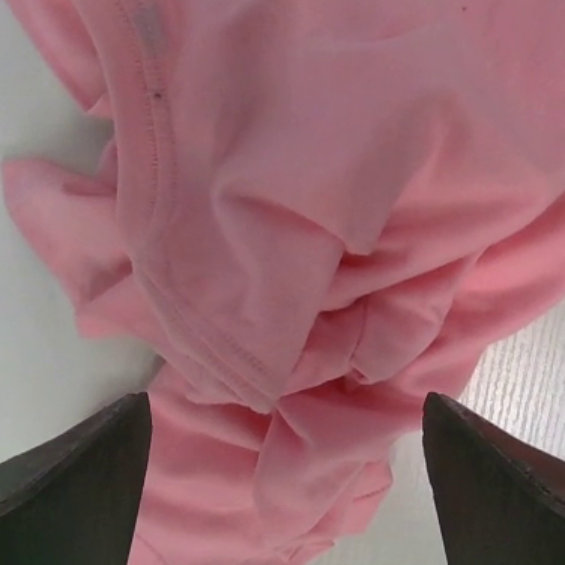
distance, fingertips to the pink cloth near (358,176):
9.0 cm
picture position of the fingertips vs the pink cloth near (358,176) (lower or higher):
lower
